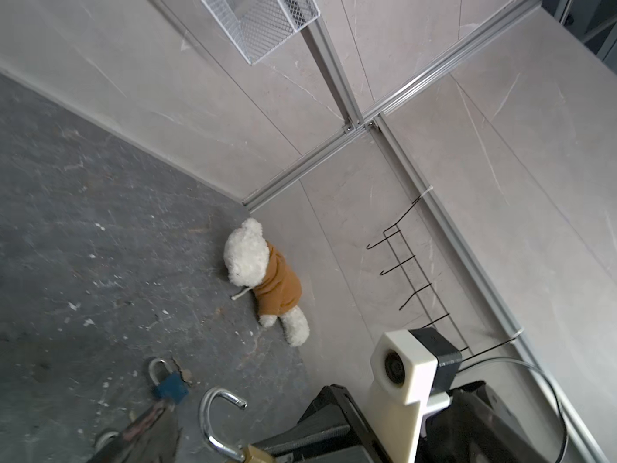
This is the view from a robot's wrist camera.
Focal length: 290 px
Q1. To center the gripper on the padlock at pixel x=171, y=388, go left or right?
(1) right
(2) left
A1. 2

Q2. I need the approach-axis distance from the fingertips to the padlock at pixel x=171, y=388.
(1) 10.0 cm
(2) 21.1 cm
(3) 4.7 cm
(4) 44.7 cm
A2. 2

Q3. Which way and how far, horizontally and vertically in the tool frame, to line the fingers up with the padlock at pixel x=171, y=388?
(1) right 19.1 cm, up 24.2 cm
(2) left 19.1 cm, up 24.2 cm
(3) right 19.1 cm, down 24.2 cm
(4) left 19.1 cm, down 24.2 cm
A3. 4

